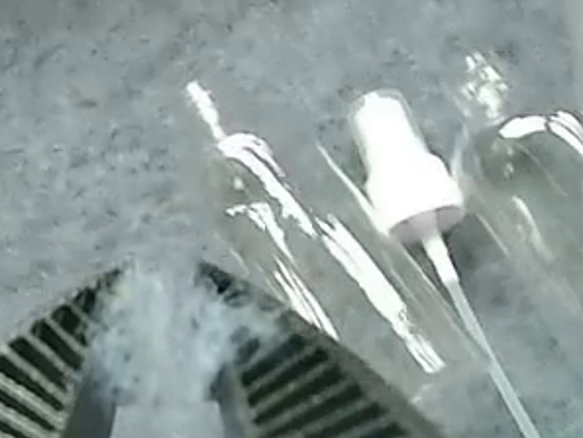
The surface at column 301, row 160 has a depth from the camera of 27.3cm.
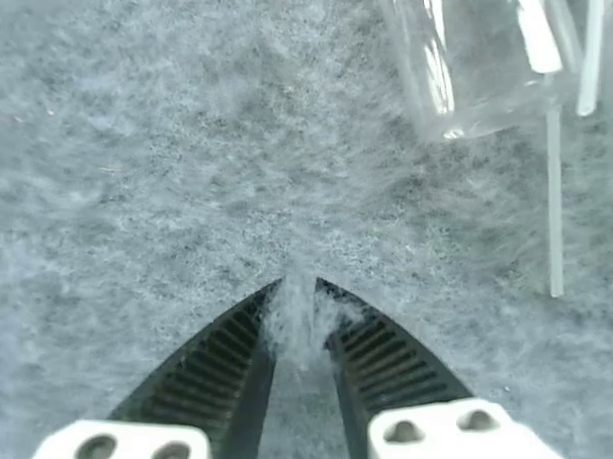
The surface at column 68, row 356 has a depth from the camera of 13.9cm.
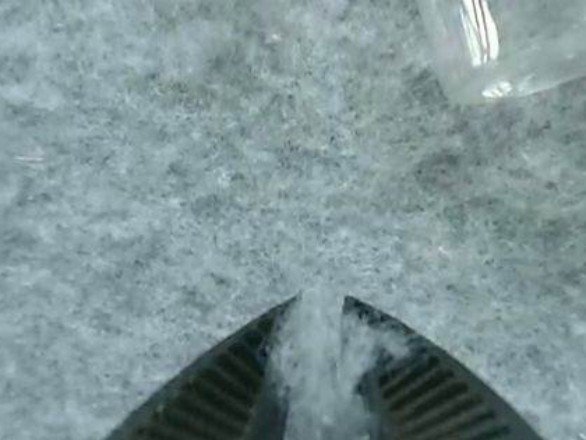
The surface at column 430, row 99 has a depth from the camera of 13.7cm.
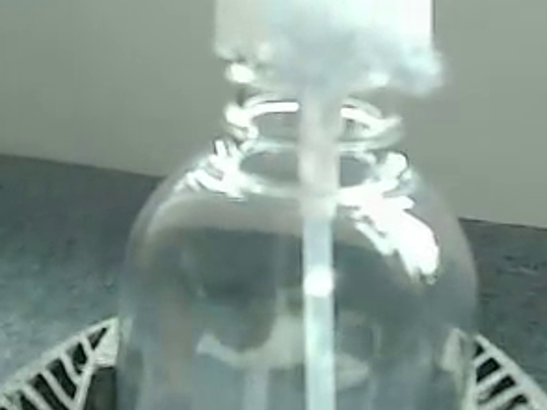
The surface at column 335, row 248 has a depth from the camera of 9.1cm.
